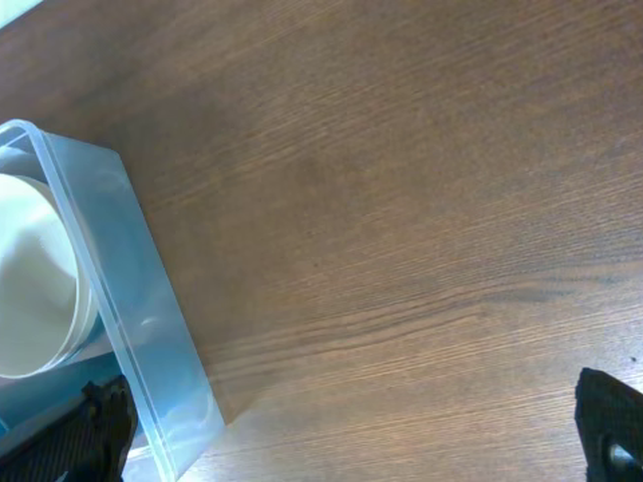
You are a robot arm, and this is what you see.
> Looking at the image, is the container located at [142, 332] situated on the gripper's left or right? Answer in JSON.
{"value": "left"}
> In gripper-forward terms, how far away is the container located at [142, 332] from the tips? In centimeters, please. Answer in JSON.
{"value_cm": 21.4}
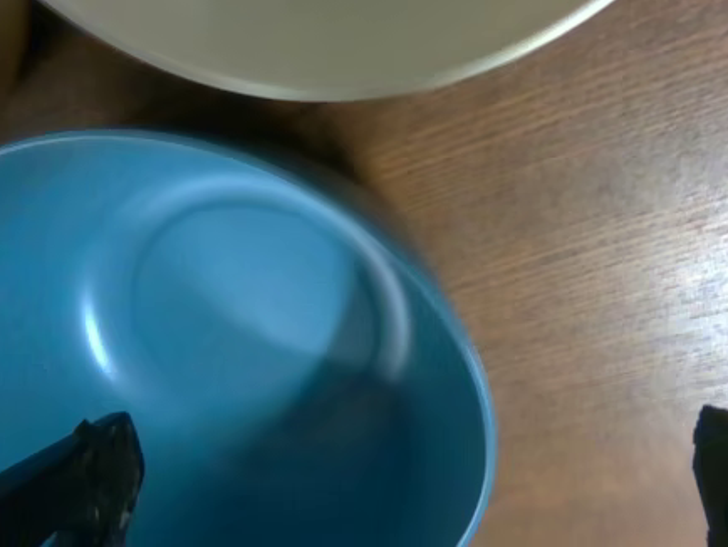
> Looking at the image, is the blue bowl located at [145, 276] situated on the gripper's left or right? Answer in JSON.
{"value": "left"}
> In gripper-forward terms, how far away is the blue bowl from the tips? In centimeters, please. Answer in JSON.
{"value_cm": 10.5}
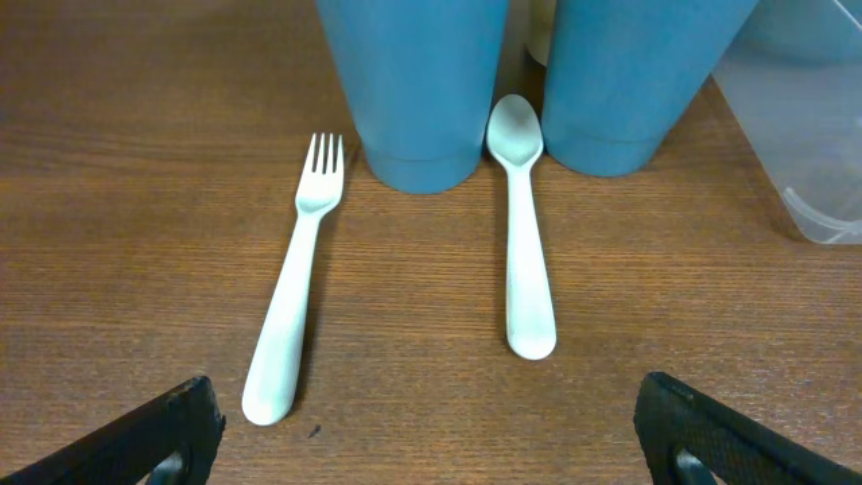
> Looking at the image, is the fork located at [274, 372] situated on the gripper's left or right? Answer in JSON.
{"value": "left"}
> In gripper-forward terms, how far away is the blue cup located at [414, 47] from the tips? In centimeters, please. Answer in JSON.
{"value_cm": 11.4}
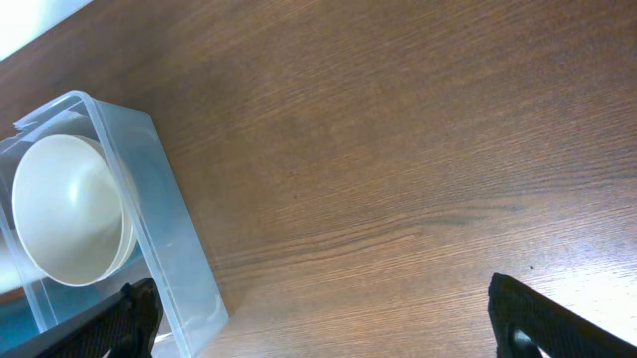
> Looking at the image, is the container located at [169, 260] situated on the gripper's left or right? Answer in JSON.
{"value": "left"}
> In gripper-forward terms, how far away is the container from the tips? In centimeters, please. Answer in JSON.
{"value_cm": 20.6}
